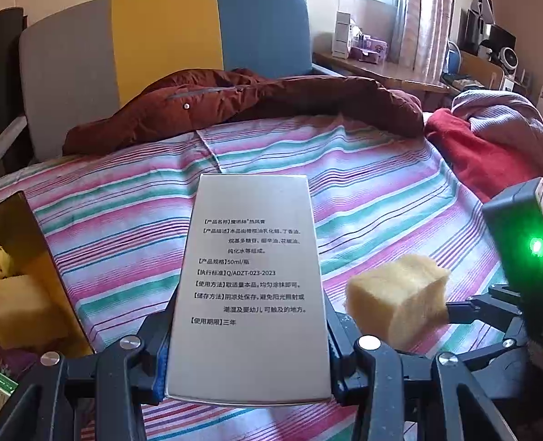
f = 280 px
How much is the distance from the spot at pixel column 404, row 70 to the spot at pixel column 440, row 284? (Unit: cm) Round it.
149 cm.
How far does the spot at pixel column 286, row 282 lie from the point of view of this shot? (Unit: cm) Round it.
9 cm.
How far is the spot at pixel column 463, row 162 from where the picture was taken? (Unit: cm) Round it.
40 cm.
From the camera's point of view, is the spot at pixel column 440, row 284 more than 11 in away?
Nope.
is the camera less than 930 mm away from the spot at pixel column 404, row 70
Nope.
